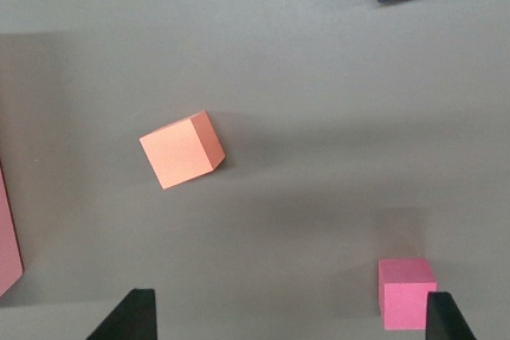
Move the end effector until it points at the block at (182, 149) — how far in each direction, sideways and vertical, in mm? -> 135 left and 12 up
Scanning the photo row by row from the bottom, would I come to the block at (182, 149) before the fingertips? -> no
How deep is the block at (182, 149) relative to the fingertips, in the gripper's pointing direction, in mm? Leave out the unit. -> 314
